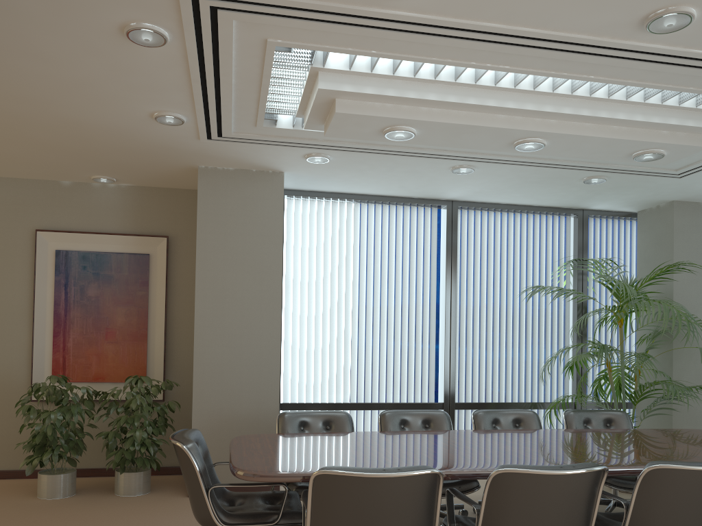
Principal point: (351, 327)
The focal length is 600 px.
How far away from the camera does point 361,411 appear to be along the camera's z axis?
6.63 m

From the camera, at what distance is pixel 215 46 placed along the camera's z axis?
10.8 feet

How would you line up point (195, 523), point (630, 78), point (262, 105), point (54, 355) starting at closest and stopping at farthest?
point (630, 78) < point (262, 105) < point (195, 523) < point (54, 355)

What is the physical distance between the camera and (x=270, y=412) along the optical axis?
18.6 feet

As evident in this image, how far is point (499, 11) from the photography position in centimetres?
289

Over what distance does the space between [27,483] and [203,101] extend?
4176mm

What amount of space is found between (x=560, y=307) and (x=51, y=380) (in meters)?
5.45

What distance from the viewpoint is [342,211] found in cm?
662

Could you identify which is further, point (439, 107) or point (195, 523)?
point (195, 523)

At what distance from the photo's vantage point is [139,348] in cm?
630

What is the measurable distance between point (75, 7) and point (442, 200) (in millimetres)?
4476

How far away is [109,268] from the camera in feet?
20.5

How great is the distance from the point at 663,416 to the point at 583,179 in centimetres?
282

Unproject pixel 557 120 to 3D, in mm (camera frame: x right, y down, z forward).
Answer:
(1368, -1372, 4014)

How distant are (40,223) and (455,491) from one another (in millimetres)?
5074

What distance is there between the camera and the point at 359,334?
21.7 feet

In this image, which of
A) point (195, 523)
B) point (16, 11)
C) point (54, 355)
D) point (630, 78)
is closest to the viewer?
point (16, 11)

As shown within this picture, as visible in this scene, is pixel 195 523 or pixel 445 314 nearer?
pixel 195 523

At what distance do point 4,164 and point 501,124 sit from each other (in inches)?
179

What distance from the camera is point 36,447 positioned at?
537cm

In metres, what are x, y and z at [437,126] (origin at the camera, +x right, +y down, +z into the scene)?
(0.56, -1.31, 3.93)

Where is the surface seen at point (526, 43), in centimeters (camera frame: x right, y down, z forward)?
(92, -149, 316)

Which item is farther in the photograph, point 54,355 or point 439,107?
point 54,355
